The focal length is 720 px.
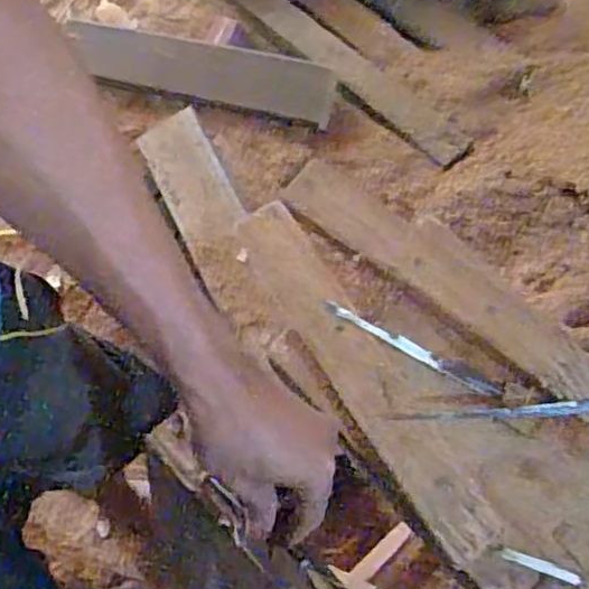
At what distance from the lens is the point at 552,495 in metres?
0.429

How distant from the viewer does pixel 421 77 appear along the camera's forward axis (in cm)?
142.1

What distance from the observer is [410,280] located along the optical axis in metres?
0.453

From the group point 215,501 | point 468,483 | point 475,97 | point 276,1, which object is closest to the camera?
point 468,483

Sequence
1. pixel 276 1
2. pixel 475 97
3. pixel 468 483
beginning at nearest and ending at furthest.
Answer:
pixel 468 483 < pixel 475 97 < pixel 276 1

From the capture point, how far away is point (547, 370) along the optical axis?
0.436 meters

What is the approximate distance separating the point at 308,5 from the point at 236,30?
0.510ft

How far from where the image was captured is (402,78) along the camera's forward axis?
143.7 centimetres

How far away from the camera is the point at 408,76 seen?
4.704 feet

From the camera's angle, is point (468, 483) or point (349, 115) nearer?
point (468, 483)

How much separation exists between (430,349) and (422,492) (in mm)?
88

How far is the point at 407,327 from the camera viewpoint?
0.452 m

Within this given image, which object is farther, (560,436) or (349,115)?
(349,115)

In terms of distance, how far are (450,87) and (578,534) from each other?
3.709 feet

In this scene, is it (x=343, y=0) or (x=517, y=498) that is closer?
(x=517, y=498)

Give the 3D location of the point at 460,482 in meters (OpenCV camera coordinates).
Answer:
(0.095, 0.107, 0.410)

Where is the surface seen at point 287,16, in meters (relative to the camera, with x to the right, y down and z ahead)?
(-0.015, -0.569, 1.493)

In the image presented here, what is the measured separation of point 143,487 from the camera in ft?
1.616

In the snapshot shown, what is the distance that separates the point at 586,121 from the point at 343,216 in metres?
0.934

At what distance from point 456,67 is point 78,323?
1.139 metres

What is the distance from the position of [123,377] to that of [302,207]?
17.4 cm

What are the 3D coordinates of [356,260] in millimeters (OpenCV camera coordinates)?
(39, -22, 458)

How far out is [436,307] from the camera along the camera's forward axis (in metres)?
0.451
